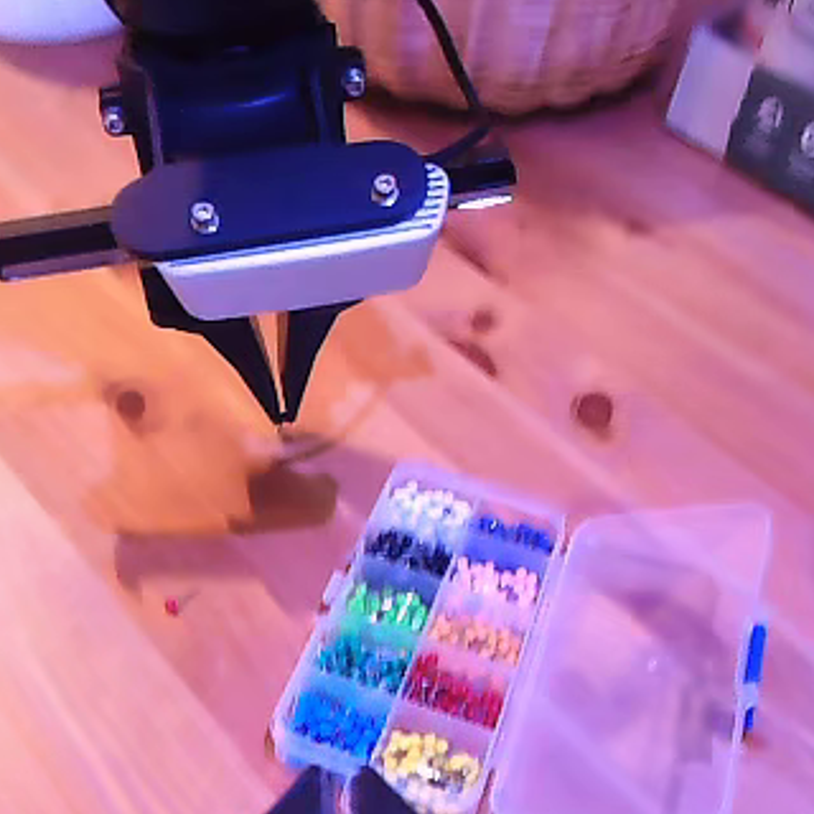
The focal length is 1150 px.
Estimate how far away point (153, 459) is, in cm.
42.8
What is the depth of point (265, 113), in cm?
32.0
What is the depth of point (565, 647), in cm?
38.2
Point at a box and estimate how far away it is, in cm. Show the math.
Position in the image: (601, 705)
Edges: (314, 633), (756, 688)
Apparent size = sqrt((756 - 314)^2 + (688 - 633)^2) = 445 px
Actual size: about 13.1 cm
Depth = focal length * actual size / apparent size = 1150 * 13.1 / 445 = 33.9 cm
